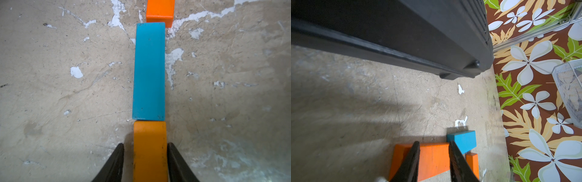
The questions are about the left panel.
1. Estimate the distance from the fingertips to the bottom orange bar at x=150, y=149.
11 millimeters
